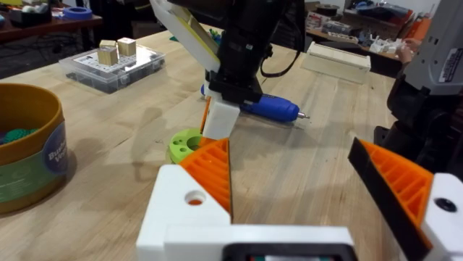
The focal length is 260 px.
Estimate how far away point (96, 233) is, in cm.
28.9
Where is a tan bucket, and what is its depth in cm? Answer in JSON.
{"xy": [29, 155], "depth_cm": 26.4}
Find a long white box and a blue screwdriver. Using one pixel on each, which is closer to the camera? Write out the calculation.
Long white box: pixel (340, 62), depth ≈ 80.7 cm
Blue screwdriver: pixel (267, 108), depth ≈ 52.7 cm
Compare the depths: 52.7 < 80.7
Closer: blue screwdriver
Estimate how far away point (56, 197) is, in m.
0.318
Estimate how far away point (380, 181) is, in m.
0.133
